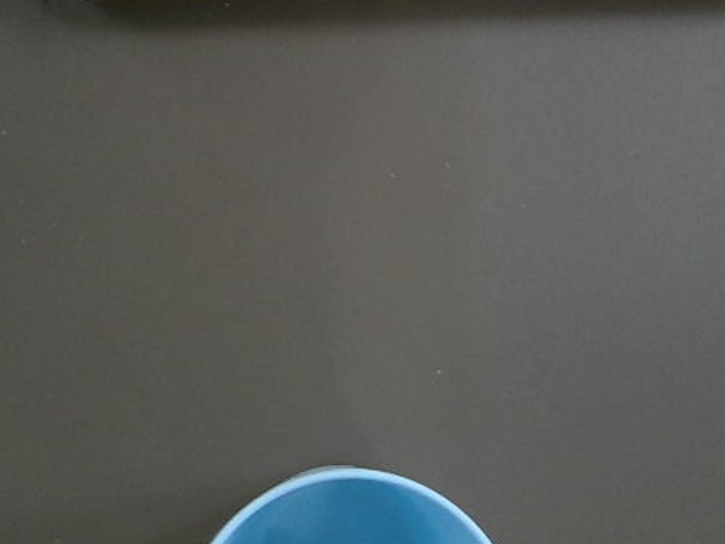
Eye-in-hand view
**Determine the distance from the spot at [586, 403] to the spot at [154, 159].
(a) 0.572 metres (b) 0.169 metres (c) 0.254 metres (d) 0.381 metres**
(b)

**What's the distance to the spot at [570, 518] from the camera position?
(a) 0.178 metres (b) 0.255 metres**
(b)

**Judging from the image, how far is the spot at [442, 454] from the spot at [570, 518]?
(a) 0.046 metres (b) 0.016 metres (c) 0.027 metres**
(a)

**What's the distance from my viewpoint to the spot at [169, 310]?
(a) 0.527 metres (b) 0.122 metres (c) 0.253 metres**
(c)

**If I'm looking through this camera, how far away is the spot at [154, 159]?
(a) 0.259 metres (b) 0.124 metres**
(a)

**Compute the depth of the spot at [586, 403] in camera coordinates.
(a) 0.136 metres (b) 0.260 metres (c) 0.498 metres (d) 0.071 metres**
(b)

